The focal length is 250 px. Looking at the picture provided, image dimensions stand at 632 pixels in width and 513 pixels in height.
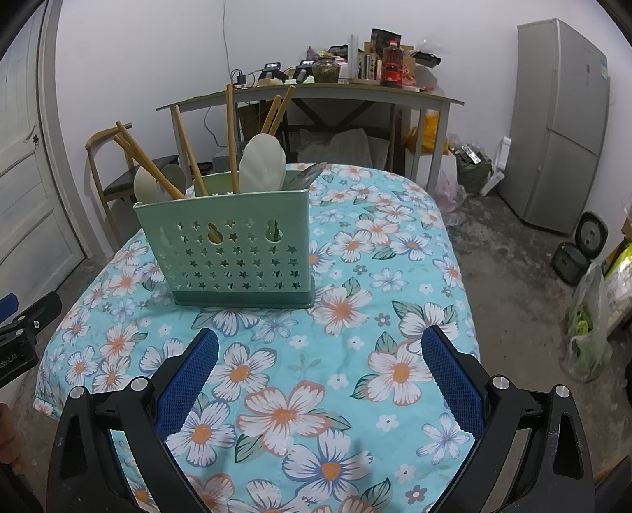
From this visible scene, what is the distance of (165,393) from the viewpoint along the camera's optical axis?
6.1 centimetres

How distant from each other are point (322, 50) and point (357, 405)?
6.417 feet

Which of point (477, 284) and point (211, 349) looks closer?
point (211, 349)

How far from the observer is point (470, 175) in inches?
60.42

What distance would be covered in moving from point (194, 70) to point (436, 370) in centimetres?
227.4

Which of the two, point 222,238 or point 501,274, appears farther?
point 501,274

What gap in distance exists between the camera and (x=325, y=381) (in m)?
0.21

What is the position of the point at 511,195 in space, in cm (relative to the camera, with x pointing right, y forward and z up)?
(153.5, 151.8, 49.7)

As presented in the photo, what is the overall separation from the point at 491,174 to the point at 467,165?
12.95 inches

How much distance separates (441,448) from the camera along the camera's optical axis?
150 millimetres

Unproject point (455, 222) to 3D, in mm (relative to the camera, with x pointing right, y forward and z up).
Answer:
(829, 1340, 209)

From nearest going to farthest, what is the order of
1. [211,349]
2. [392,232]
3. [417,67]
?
[211,349]
[392,232]
[417,67]

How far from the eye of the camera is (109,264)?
1.149ft

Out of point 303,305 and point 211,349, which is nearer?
point 211,349

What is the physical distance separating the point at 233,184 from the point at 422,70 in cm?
208.1

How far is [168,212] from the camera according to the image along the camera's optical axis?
0.21 meters

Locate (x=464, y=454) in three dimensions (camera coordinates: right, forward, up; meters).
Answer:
(0.128, 0.140, -0.172)

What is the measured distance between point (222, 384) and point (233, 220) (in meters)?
0.16

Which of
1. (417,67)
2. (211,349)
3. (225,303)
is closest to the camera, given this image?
(211,349)

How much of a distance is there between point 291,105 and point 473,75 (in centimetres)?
152.0

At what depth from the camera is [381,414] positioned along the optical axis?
18.4cm

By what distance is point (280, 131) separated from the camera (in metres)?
1.79

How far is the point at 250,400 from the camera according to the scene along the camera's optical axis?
0.648 feet
